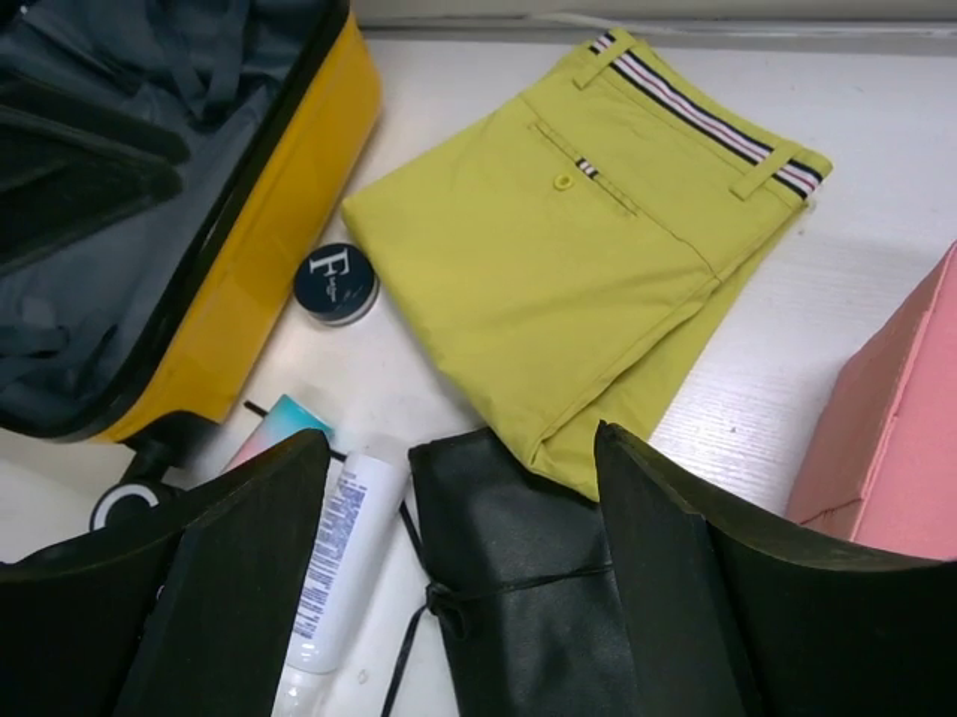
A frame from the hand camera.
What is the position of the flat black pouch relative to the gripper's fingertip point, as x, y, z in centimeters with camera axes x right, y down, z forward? 2.9, 11.4, 18.5
